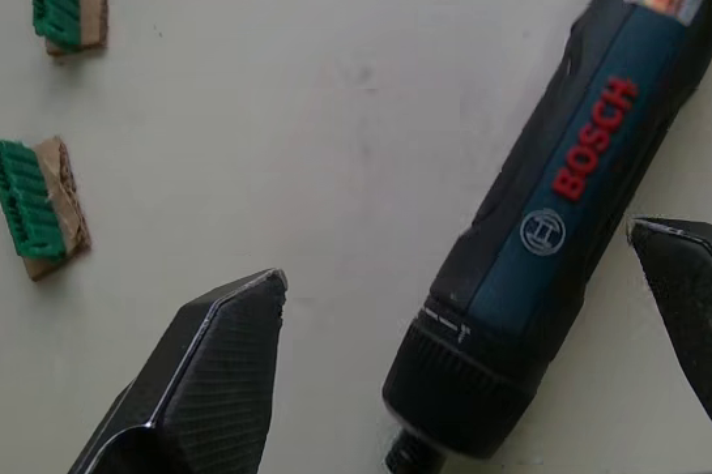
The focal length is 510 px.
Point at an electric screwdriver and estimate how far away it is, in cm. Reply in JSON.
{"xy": [562, 196], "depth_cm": 12.5}
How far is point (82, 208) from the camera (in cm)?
17.5
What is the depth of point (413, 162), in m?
0.16
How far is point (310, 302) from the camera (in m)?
0.16
